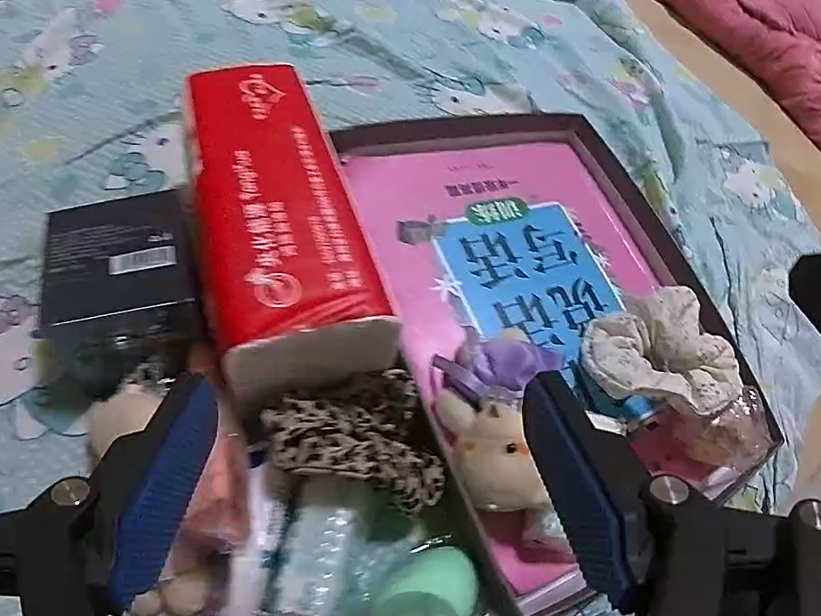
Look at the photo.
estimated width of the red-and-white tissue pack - 2.8 inches
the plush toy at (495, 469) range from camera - 8.8 inches
